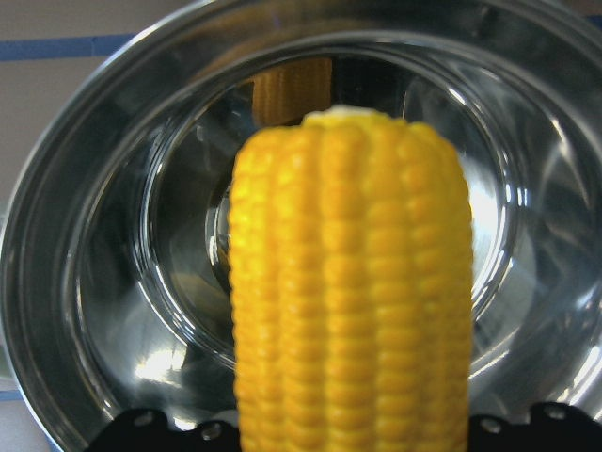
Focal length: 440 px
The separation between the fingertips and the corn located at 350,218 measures 9.8cm.
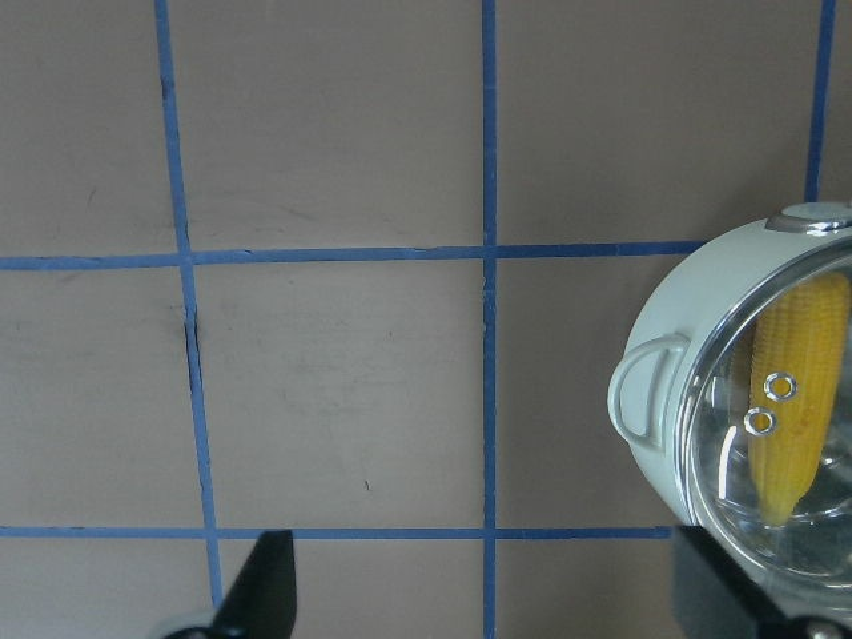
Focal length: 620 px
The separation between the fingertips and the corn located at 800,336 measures 32.0cm.
